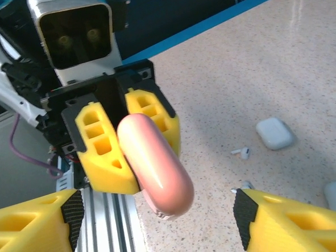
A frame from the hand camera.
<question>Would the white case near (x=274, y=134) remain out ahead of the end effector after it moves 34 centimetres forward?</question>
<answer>No.</answer>
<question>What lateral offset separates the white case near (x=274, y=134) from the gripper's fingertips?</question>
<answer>Right 20.2 centimetres.</answer>
